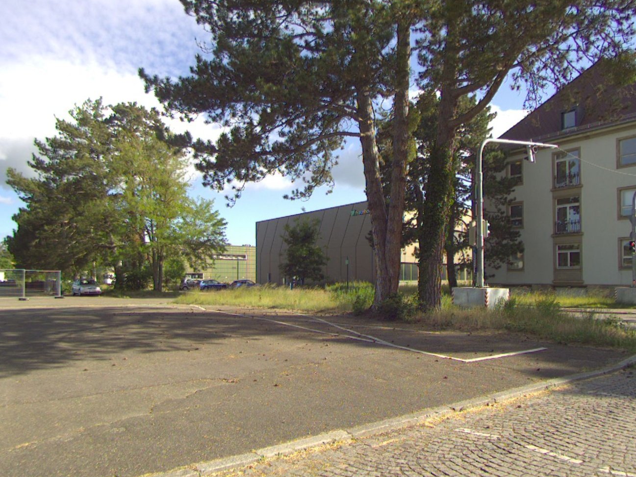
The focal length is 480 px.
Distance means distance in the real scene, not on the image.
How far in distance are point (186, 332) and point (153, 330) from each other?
3.00 ft

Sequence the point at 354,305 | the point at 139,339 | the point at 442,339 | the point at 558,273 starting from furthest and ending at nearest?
the point at 558,273
the point at 354,305
the point at 442,339
the point at 139,339

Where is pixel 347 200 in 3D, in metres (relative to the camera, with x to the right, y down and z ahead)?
(3.49, -4.43, 59.23)

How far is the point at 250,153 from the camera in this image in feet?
40.3

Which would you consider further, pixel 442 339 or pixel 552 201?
pixel 552 201

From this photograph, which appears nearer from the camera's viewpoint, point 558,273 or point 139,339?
point 139,339

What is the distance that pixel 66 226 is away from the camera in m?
45.2

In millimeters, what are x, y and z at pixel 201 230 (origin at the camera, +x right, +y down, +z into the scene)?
(-9803, -618, 39831)

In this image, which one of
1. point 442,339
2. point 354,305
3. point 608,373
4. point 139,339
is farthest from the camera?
point 354,305

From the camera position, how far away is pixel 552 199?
40.3m

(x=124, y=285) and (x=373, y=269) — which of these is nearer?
(x=373, y=269)

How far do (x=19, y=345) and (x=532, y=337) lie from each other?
1054 cm

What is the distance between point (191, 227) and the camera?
1640 inches

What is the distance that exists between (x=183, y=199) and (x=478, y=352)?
142 ft

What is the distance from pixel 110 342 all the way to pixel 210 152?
254 inches

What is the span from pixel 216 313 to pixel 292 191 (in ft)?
26.3

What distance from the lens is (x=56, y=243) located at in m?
40.8

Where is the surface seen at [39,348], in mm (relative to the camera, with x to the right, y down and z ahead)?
(-4974, 1889, 8170)

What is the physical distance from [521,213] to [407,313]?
3144 cm

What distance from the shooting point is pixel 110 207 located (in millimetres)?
39139

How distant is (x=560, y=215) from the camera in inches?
1645

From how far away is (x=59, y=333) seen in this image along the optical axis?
9769 mm

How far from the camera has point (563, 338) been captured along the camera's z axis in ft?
35.3
